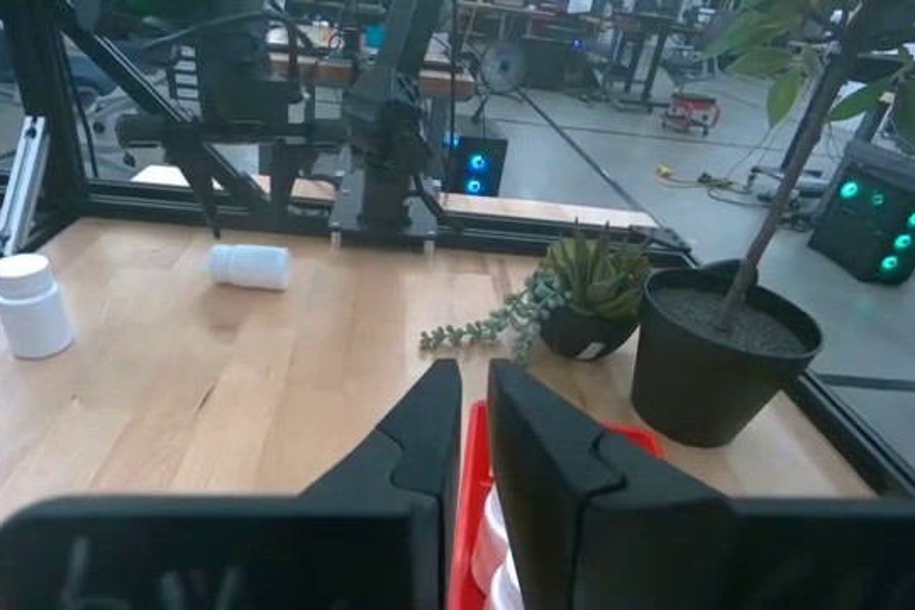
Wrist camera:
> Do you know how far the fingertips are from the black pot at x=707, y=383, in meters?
0.323 m
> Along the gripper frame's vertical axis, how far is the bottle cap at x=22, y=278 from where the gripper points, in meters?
down 0.062 m
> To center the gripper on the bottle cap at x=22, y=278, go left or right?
left
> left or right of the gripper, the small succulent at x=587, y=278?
right
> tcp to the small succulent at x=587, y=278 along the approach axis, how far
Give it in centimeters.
32.7 cm
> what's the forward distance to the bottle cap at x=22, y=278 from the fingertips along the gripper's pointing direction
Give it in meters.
0.267 m
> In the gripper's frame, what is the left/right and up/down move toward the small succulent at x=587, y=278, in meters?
right 0.121 m; down 0.081 m
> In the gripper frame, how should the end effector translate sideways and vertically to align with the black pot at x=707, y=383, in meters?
right 0.183 m; down 0.126 m
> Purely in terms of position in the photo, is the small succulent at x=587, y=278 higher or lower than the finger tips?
higher
